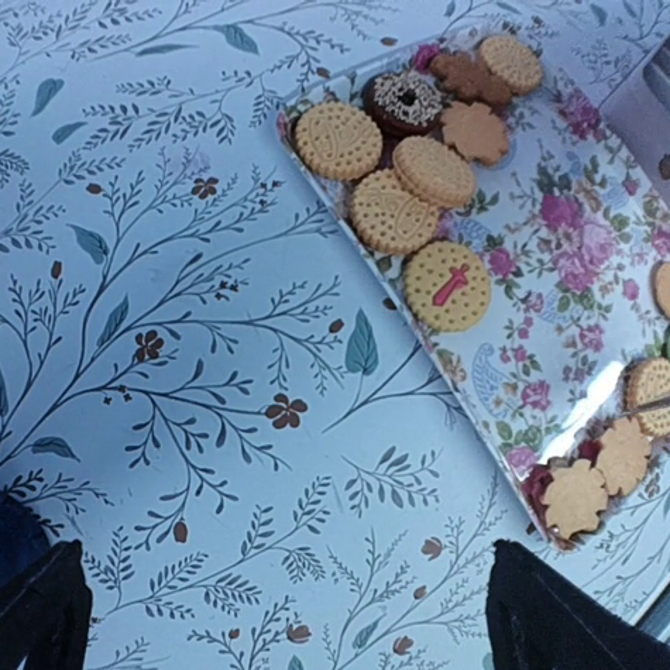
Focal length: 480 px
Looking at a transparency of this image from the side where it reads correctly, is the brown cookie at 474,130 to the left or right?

Right

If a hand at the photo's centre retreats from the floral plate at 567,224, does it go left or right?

Left

